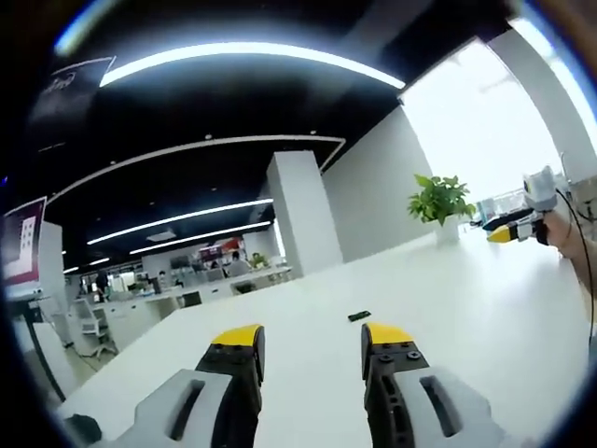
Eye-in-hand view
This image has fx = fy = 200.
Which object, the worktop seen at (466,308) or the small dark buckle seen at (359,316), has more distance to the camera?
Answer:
The small dark buckle.
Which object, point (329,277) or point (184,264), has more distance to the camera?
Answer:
Point (184,264).
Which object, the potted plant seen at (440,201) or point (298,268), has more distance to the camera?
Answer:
Point (298,268).
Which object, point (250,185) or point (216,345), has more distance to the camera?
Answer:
Point (250,185).
